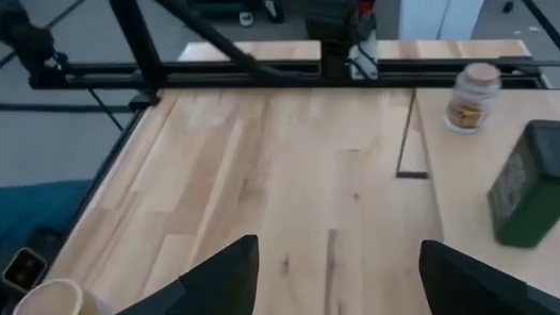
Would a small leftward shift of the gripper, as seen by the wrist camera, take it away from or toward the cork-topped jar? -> away from
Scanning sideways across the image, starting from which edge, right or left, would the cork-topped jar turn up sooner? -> right
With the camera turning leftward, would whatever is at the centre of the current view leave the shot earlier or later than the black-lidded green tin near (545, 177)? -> later
